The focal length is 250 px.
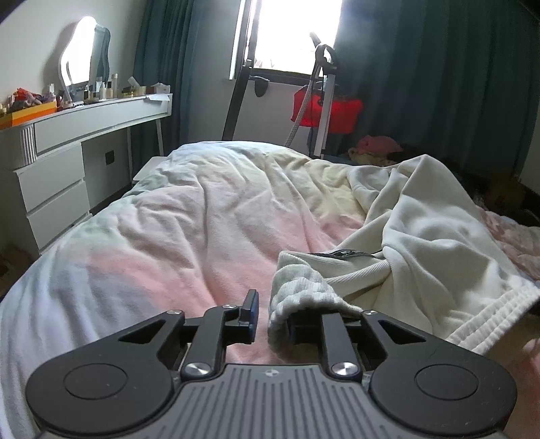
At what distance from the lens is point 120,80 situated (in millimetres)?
1334

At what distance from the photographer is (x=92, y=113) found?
818 mm

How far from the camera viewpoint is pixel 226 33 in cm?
137.3

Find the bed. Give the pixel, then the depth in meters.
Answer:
(189, 223), 0.317 meters

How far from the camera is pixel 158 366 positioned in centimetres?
5.6

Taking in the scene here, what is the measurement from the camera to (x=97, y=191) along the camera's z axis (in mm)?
1409

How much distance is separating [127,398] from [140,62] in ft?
7.08

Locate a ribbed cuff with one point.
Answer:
(297, 290)

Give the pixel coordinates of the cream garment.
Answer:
[422,236]

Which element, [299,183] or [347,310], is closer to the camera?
[347,310]

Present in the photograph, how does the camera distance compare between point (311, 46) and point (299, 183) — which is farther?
point (311, 46)

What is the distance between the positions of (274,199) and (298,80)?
1.48m

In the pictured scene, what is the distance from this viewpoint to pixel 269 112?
1.60m

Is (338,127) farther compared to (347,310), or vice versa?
(338,127)

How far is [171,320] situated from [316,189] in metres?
0.44

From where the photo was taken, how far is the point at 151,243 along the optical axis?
0.27 metres

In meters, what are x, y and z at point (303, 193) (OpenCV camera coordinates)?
(0.057, -0.075, 0.465)

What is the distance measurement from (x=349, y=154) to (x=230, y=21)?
4.346 ft

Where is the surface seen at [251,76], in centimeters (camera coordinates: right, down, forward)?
(-15.8, -113.4, 155.5)

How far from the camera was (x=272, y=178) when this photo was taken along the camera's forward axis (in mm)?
473
